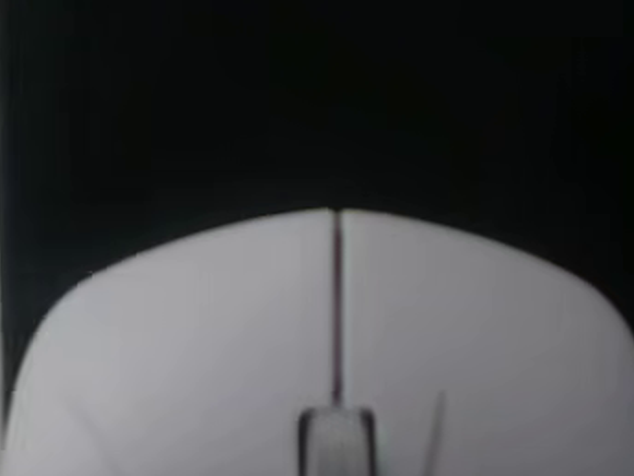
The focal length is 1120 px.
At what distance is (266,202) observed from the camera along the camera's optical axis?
204 mm

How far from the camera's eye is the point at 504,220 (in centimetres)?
20.5

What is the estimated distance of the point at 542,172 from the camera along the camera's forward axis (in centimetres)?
20.4

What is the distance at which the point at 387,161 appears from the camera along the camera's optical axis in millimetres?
202

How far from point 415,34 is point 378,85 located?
0.036 ft

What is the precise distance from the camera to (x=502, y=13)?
0.645ft

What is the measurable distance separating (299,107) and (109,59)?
1.36 inches

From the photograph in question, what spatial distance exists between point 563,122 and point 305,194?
4.7 cm

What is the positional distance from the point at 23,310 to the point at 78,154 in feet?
0.105

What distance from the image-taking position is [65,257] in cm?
20.4

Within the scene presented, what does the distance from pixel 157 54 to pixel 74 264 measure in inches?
1.63

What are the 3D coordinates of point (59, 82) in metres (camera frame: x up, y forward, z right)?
(0.028, 0.196, -0.045)

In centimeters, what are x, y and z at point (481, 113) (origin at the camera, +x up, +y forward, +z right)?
(2.2, 20.1, 2.9)

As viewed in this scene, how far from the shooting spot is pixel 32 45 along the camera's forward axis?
7.66 inches

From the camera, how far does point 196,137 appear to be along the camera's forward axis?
0.200m

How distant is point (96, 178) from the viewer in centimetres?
20.1

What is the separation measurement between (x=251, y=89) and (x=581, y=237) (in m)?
0.066

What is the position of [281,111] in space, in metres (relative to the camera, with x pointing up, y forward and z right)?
(0.023, 0.200, -0.006)
